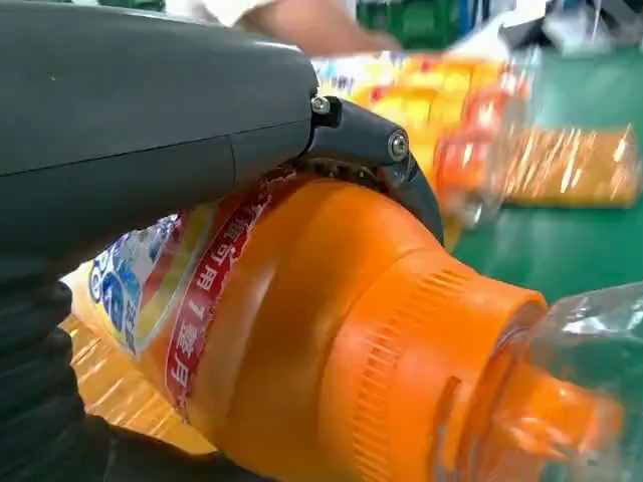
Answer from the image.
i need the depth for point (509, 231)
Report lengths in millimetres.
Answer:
284 mm
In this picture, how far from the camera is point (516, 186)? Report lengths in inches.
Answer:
12.4 in
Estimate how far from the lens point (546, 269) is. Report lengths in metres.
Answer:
0.244 m
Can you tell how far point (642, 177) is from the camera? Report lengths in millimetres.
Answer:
293 mm
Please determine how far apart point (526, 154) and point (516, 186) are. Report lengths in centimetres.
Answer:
4.5 cm
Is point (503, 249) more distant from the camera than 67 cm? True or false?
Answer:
False
